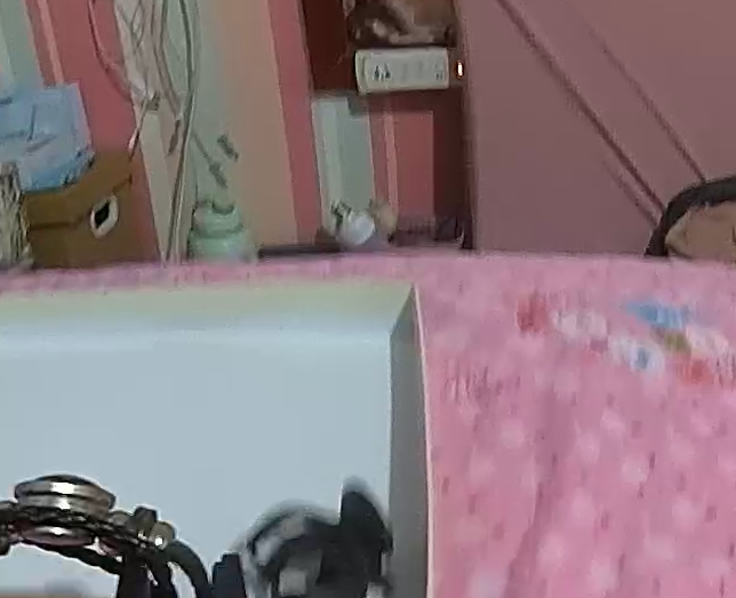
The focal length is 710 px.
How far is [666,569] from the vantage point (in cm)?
25.9

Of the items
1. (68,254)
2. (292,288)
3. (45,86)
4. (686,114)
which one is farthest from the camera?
(45,86)

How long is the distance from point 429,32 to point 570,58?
232 mm

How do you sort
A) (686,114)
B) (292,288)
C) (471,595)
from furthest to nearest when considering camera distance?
1. (686,114)
2. (292,288)
3. (471,595)

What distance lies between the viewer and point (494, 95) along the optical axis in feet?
3.23

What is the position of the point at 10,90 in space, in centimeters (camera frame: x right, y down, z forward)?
(-57.6, -37.1, 104.5)

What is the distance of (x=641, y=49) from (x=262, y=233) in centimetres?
70.5

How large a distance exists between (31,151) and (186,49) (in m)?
0.30

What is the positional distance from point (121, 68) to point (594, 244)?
2.625ft

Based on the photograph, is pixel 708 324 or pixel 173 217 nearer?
pixel 708 324

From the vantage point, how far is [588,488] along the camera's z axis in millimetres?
299

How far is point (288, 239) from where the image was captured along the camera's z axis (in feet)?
3.97

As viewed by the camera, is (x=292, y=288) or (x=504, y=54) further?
(x=504, y=54)

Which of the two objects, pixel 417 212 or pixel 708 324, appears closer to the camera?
pixel 708 324

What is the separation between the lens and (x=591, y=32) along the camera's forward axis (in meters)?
0.97

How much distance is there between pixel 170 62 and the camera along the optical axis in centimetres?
107.4

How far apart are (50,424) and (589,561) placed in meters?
0.28

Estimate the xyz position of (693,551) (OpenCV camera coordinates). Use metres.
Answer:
(0.145, 0.098, 0.266)

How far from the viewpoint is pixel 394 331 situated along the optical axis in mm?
428

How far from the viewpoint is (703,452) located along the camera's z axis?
31.9cm

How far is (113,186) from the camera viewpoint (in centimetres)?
106.9

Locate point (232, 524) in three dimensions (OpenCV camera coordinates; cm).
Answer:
(-5.7, 9.7, 29.0)

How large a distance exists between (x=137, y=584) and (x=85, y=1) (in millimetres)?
1143
